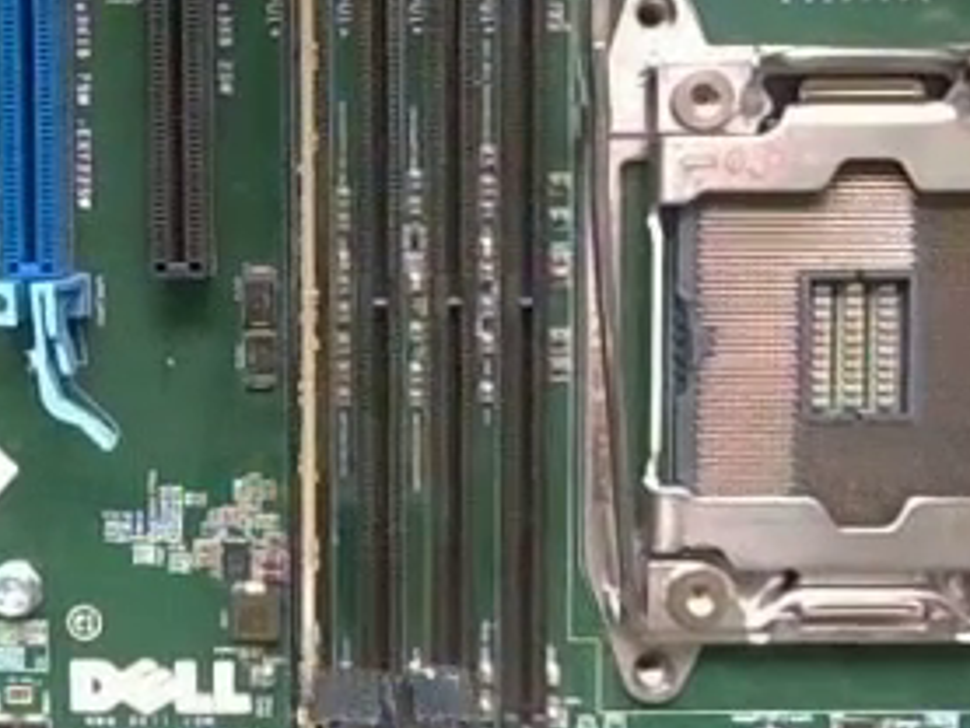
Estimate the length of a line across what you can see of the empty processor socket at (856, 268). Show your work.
Real size ≈ 8.4 cm
Edges: (855, 55), (860, 643)
Size in pixels = √((860 - 855)² + (643 - 55)²) = 588 px
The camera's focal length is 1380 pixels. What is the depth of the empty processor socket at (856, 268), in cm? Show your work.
Depth = focal length × real size / size in pixels = 1380 × 8.4 / 588 = 19.7 cm
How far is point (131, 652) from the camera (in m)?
0.20
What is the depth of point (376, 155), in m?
0.20
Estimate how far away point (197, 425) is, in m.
0.20
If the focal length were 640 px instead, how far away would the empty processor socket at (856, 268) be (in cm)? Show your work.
Depth = focal length × real size / size in pixels = 640 × 8.4 / 588 = 9.1 cm
